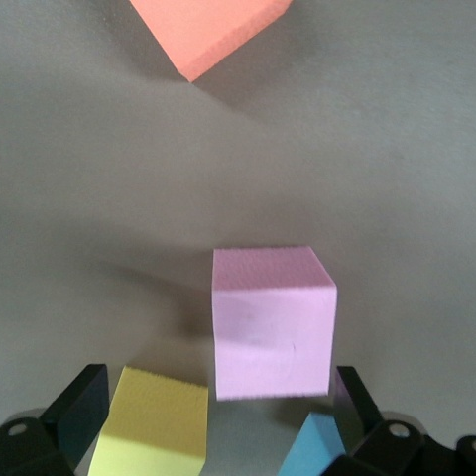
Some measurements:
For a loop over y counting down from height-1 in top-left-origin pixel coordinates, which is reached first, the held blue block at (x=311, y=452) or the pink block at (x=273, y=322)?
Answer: the held blue block
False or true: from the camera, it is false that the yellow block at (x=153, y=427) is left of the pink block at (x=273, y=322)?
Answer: false
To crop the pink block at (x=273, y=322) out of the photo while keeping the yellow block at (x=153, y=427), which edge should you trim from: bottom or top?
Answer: top
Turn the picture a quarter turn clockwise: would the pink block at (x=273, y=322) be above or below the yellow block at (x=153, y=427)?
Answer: below
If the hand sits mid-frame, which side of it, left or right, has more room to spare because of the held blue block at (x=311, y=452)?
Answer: left
